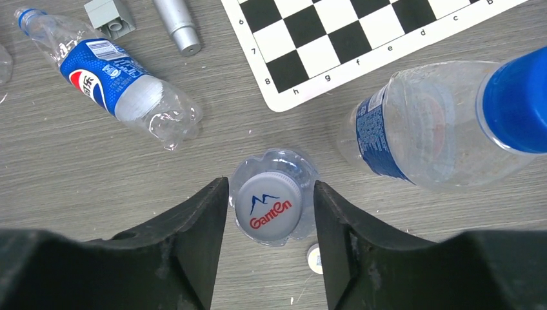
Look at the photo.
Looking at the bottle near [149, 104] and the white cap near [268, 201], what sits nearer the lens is the white cap.
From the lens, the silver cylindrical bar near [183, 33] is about 292 mm away.
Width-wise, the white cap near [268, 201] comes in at 32 mm.
